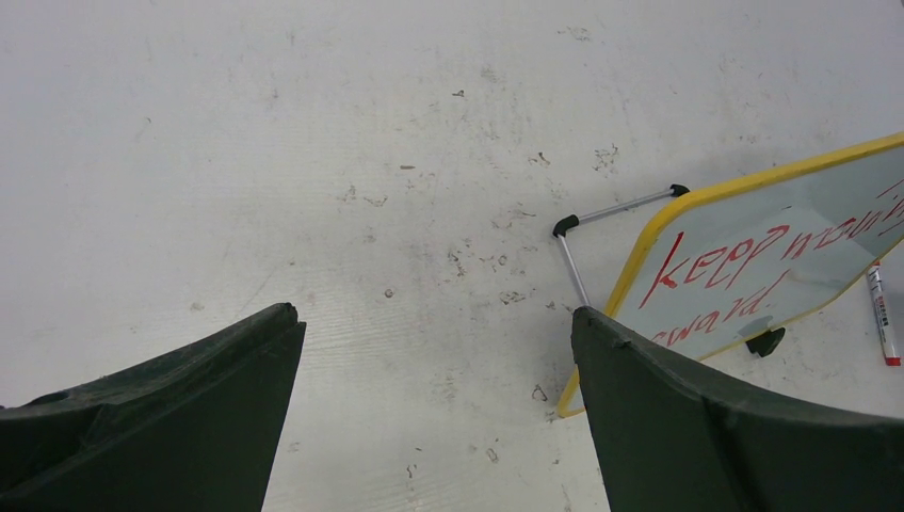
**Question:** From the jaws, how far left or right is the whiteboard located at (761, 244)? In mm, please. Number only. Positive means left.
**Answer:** -177

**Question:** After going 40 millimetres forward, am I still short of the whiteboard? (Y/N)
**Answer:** Y

